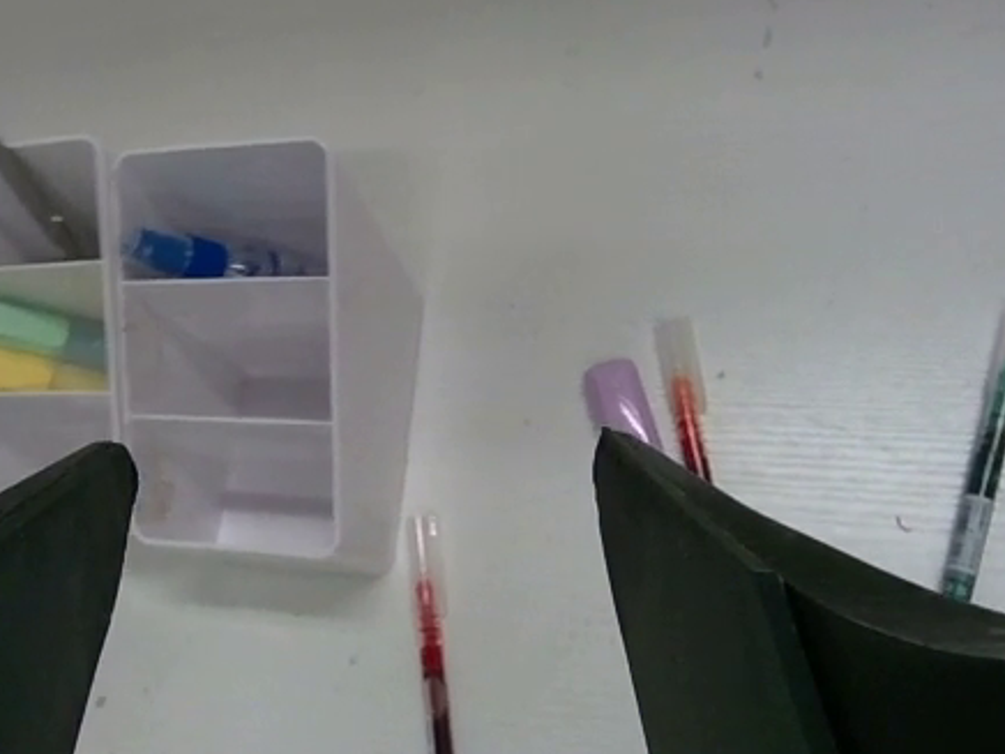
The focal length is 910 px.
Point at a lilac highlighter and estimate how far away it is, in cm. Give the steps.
Location: (618, 395)
Opposite edges: (588, 418), (648, 400)
Apparent size = √((648 - 588)² + (418 - 400)²) = 63 px
Physical size ≈ 2.7 cm
Depth = focal length · physical size / apparent size = 910 · 2.7 / 63 = 39.0 cm
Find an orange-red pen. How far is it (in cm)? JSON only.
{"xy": [688, 411], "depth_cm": 38.5}
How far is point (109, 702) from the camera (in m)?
0.427
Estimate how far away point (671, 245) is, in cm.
42.1
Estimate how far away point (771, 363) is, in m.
0.388
